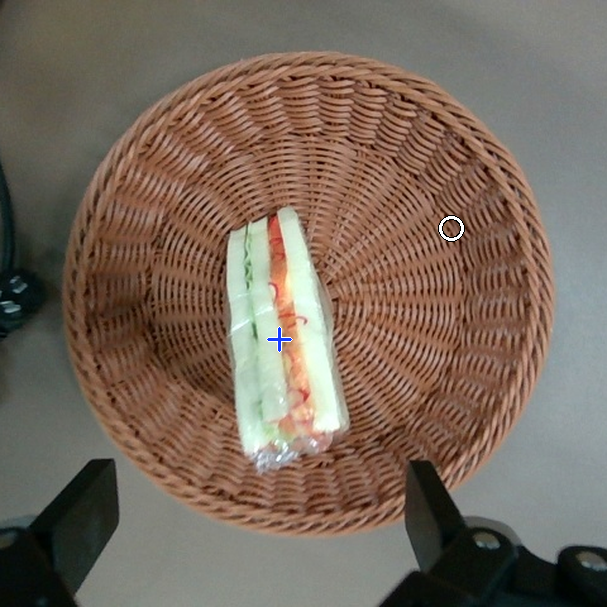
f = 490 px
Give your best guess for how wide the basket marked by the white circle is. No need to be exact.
291 mm.
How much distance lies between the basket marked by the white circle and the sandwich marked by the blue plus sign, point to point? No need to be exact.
151 mm.
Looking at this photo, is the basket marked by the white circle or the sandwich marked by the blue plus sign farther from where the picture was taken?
The basket.
